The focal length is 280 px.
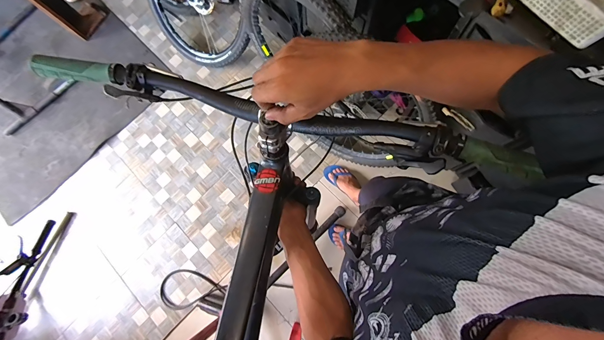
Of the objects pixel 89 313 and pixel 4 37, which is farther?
pixel 4 37

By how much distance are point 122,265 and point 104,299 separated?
0.180 metres

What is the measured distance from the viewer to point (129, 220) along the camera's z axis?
1.535 metres

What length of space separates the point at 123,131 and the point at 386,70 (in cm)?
172.7

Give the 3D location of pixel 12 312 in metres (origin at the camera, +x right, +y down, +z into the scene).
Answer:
(-1.002, 0.493, 0.981)

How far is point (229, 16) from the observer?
1743mm

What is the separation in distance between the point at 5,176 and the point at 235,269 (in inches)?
78.62

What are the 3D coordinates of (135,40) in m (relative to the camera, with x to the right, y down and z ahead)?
(-1.029, -0.799, 1.750)

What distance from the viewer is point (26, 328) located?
1415mm

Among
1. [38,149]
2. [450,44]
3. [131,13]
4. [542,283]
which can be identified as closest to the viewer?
[542,283]

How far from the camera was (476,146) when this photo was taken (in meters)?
0.368

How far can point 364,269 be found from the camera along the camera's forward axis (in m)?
0.445

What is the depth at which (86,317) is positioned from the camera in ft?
4.710

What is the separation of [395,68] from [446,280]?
0.748ft

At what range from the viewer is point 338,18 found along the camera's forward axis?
944 millimetres

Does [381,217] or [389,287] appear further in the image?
[381,217]

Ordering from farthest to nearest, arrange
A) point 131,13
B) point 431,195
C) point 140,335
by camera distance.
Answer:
point 131,13
point 140,335
point 431,195

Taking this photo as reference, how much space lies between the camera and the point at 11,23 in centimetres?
183.6

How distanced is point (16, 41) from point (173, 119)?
1.226 metres

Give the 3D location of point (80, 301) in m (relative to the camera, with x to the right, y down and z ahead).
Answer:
(-1.141, 0.676, 1.458)

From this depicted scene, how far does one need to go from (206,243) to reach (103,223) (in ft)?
1.945

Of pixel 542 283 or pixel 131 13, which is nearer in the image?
pixel 542 283

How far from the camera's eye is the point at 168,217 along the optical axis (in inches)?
59.99
